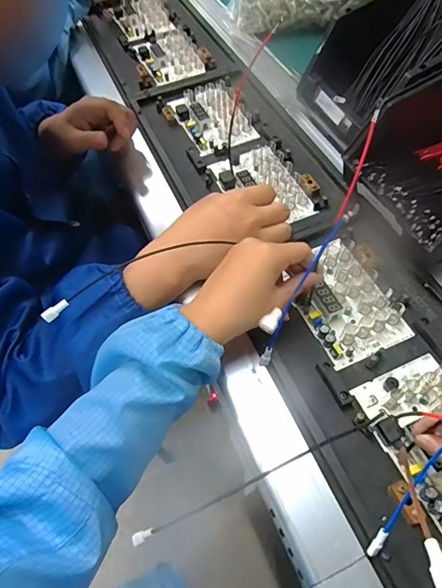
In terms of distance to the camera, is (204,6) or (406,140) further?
(204,6)

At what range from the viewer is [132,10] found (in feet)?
2.566

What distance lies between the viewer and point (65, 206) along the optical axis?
25.08 inches

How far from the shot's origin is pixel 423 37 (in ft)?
1.713

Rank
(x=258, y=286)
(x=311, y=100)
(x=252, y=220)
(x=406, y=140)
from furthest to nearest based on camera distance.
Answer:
(x=311, y=100), (x=406, y=140), (x=252, y=220), (x=258, y=286)

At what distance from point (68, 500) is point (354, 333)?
0.289 m

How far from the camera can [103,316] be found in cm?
40.9

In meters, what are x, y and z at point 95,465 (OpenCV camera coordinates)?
(-0.099, 0.136, 0.327)

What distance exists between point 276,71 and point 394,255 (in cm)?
37.2

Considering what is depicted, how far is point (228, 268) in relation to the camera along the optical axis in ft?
1.183

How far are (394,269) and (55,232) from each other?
471 millimetres

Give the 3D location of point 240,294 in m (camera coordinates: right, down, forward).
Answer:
(0.016, 0.000, 0.349)

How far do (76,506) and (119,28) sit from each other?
797 mm

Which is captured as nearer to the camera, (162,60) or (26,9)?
(26,9)

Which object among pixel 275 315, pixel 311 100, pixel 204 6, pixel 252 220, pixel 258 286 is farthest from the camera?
pixel 204 6

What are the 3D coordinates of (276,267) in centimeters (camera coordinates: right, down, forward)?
(4.7, -2.2, 34.8)

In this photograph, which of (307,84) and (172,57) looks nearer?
(307,84)

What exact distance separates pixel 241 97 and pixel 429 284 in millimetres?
385

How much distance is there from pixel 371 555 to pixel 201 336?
0.669ft

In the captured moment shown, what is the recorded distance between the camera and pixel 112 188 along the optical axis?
2.809ft

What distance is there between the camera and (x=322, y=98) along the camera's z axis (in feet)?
1.757

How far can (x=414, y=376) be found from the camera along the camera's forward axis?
38.2cm

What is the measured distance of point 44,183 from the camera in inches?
23.62
